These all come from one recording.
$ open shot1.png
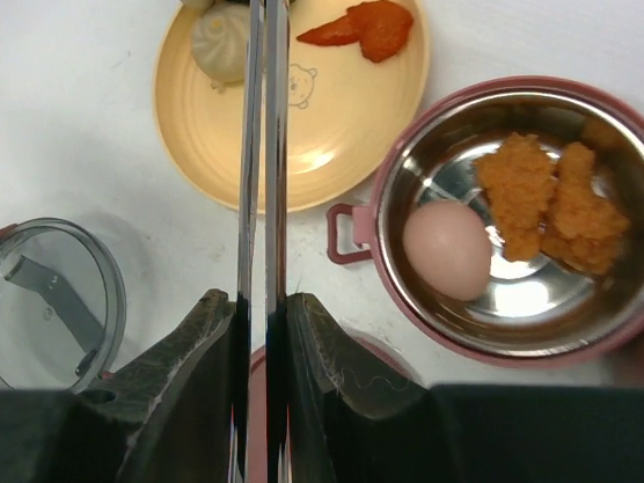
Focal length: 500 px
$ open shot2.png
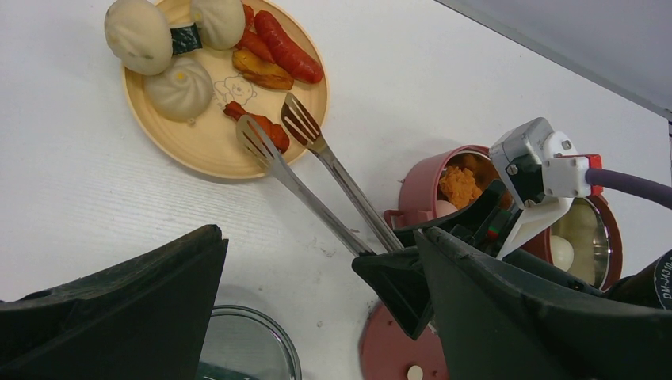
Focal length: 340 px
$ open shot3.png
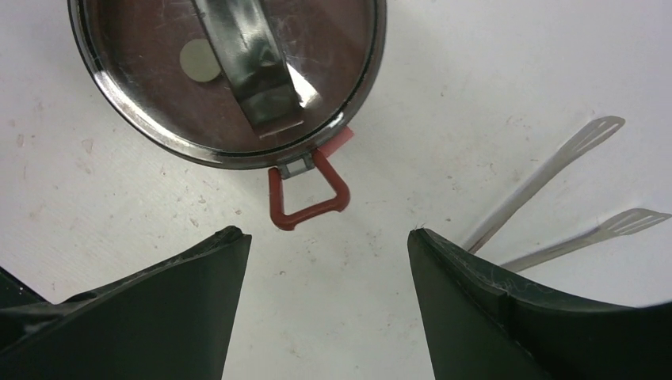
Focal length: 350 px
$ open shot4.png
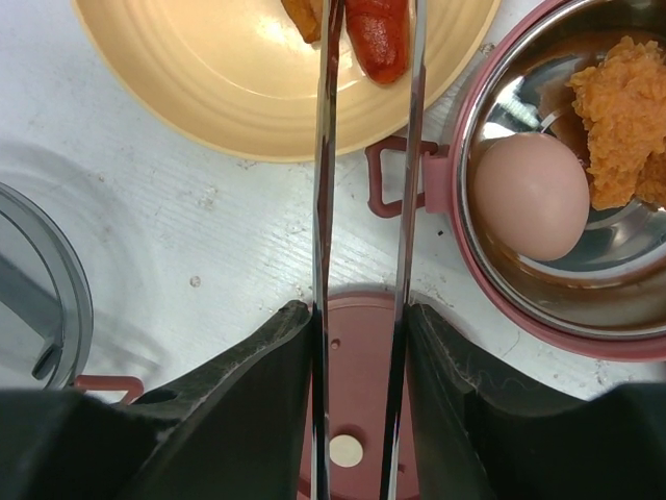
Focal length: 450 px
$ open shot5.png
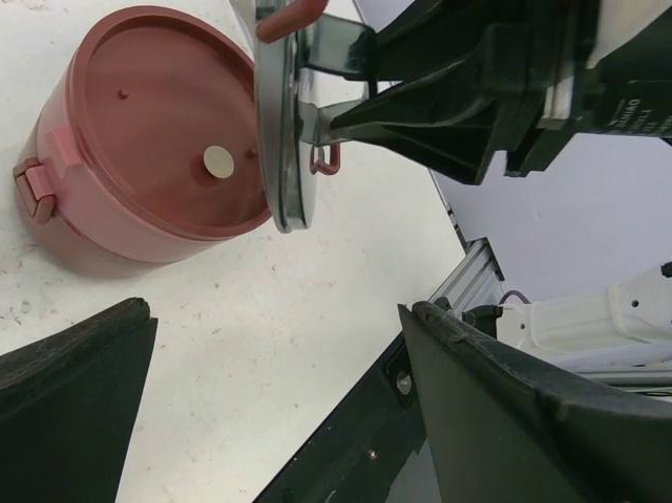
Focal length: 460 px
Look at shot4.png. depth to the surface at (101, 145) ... 255 millimeters
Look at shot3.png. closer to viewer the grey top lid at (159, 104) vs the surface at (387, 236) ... The grey top lid at (159, 104)
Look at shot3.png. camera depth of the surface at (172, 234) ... 344 millimeters
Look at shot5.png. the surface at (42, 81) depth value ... 364 millimeters
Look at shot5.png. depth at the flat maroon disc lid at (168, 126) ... 259 millimeters
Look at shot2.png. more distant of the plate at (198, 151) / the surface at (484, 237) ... The plate at (198, 151)
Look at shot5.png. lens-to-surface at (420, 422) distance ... 626 millimeters
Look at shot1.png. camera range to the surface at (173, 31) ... 366 millimeters
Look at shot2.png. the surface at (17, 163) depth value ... 283 millimeters
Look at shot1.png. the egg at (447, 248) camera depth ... 286 millimeters
